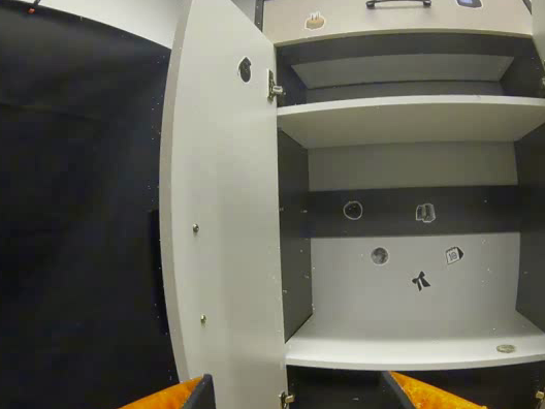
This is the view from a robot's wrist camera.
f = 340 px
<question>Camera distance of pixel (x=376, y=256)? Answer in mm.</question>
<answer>About 707 millimetres</answer>
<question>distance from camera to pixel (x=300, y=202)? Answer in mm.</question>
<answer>About 698 millimetres</answer>
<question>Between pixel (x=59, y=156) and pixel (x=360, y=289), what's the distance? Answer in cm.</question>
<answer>About 92.6 centimetres</answer>
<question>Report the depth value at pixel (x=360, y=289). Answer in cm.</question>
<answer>About 71.2 centimetres</answer>
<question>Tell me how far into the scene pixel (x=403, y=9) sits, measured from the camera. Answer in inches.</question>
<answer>About 17.9 inches</answer>
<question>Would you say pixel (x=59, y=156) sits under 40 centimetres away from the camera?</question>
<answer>No</answer>
